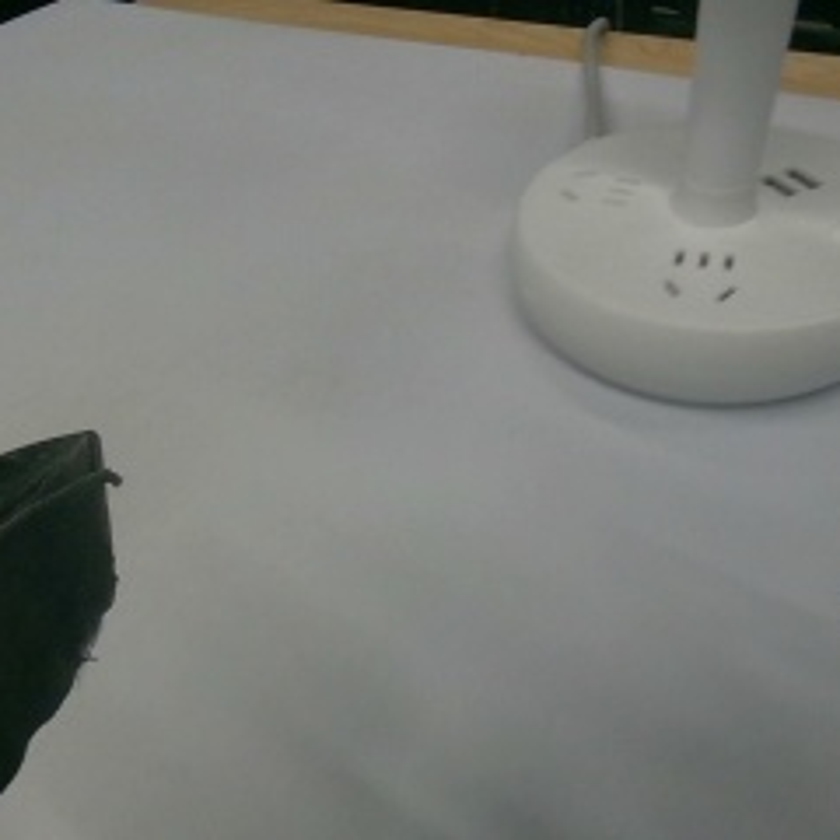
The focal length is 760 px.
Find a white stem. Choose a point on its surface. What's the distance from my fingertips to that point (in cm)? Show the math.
Where the fingertips would meet: at (460, 478), depth ≈ 11.2 cm
White stem: at (715, 148), depth ≈ 20.4 cm
Forward = object depth - fingertip depth = 20.4 - 11.2 = 9.2 cm
Right of the fingertips ≈ 7.6 cm
Down from the fingertips ≈ -8.2 cm
Straight-line distance = √(forward² + right² + down²) = √(9.2² + 7.6² + (-8.2)²) = 14.5 cm
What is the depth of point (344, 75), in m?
0.406
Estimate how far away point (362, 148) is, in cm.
34.3
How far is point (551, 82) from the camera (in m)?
0.368
